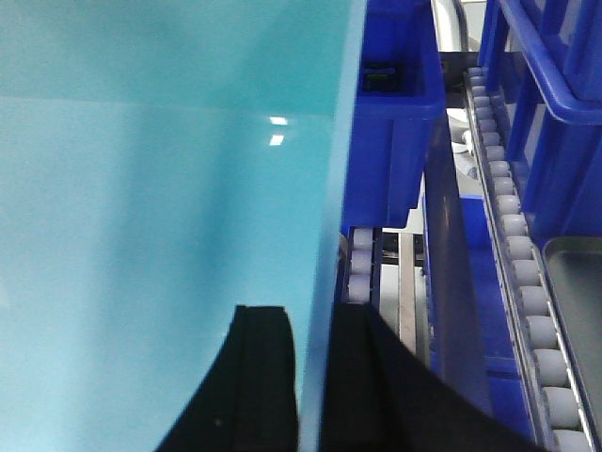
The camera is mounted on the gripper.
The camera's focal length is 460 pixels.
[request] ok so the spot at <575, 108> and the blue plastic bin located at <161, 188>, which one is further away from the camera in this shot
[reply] spot at <575, 108>
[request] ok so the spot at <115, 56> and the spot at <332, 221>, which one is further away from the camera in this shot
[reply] spot at <115, 56>
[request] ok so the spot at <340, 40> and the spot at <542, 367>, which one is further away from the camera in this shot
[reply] spot at <542, 367>
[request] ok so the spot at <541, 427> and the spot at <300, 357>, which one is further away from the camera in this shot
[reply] spot at <541, 427>
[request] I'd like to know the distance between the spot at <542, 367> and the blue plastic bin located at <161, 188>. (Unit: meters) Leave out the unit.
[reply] 0.357
